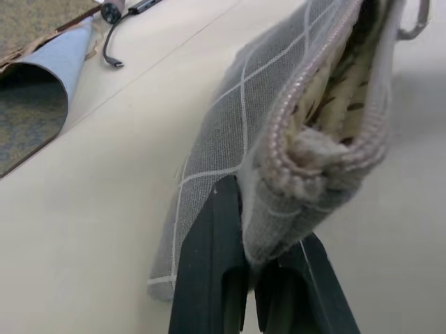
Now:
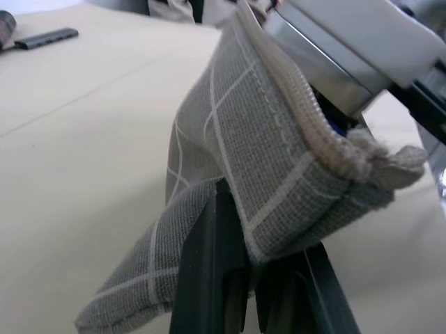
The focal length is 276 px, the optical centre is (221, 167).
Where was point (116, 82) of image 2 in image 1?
[221, 18]
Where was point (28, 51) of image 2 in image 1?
[139, 14]
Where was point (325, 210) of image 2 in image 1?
on the gripper
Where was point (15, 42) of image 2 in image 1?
[129, 9]
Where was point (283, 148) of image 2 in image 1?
moved
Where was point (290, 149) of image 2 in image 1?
moved
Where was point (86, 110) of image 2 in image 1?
[200, 45]
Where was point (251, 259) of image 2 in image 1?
on the gripper
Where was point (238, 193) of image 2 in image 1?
moved
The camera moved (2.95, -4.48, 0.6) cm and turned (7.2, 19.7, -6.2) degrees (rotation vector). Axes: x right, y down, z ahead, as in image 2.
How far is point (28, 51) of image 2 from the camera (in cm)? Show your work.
In image 1: (139, 14)
Lens distortion: small
Without the rotation = (139, 14) rotated by (-7.2, -19.7, 6.2) degrees = (48, 22)
Shift in y = 22 - 51 = -29 px
Pixels from centre = 22 - 167 = -145 px
Depth = (focal length · move down - pixels from centre · move ahead) / shift = (276 · (-4.48) - (-145) · 0.6) / (-29) = (-1236.48 - (-87)) / (-29) = -1149.48 / (-29) = 39.6 cm
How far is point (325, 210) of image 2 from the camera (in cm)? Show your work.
In image 1: it moves with the camera, so can't triangulate
Depth by eye ≈ 5.3 cm
